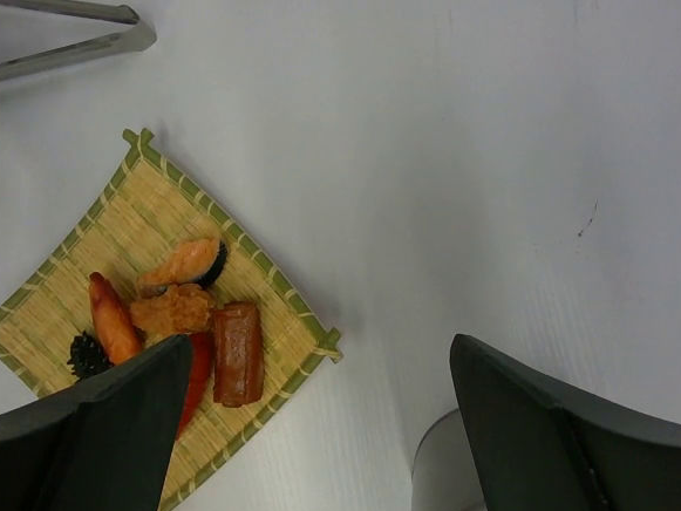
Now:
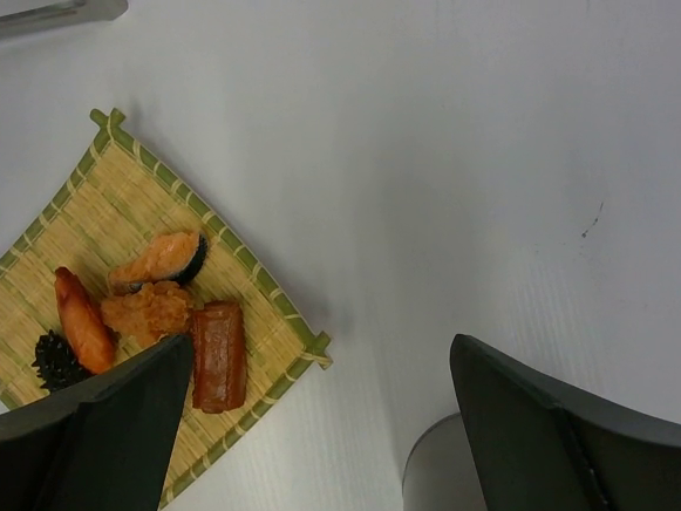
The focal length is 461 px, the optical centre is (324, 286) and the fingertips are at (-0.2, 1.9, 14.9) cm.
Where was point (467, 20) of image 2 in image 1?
[467, 36]
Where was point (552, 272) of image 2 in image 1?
[551, 270]
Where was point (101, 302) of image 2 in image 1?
[130, 305]
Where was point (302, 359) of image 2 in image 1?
[315, 354]
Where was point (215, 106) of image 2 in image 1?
[234, 124]
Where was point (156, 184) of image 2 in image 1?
[181, 196]
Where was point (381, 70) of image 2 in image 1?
[388, 86]
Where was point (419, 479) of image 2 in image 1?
[426, 472]
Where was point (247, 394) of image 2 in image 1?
[264, 389]
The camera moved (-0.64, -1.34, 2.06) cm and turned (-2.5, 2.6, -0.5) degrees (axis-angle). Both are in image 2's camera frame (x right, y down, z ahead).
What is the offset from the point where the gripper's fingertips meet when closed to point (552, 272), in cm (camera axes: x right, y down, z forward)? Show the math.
Same point in image 1: (551, 270)
Lens distortion: small
With the camera's turn undone = (551, 270) rotated by (2.5, -2.6, 0.5) degrees = (526, 252)
Parallax in x = 526 - 552 = -26 px
Pixels from centre = 526 - 324 = 202 px
Depth = (focal length * move right - pixels from centre * move ahead) / parallax = (461 * (-0.64) - 202 * 2.06) / (-26) = (-295.04 - 416.12) / (-26) = -711.16 / (-26) = 27.4 cm
Right of the camera = (x - centre x) * depth / focal length = (552 - 324) * 27.4 / 461 = 13.6 cm
Down from the camera = (y - centre y) * depth / focal length = (272 - 286) * 27.4 / 461 = -0.8 cm
Offset = (right, down, depth) - fingertips = (13.6, -0.8, 27.4) - (-0.2, 1.9, 14.9) = (13.8, -2.7, 12.5) cm
Between the fingers? no
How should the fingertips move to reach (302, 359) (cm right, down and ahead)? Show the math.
Same point in image 1: (315, 354)
Lens distortion: small
With the camera's turn undone = (315, 354) rotated by (2.5, -2.6, 0.5) degrees = (294, 334)
Parallax in y = 334 - 359 = -25 px
Pixels from centre = 334 - 286 = 48 px
Depth = (focal length * move down - pixels from centre * move ahead) / parallax = (461 * (-1.34) - 48 * 2.06) / (-25) = (-617.74 - 98.88) / (-25) = -716.62 / (-25) = 28.7 cm
Right of the camera = (x - centre x) * depth / focal length = (302 - 324) * 28.7 / 461 = -1.4 cm
Down from the camera = (y - centre y) * depth / focal length = (359 - 286) * 28.7 / 461 = 4.5 cm
Offset = (right, down, depth) - fingertips = (-1.4, 4.5, 28.7) - (-0.2, 1.9, 14.9) = (-1.2, 2.6, 13.8) cm
Between the fingers? no
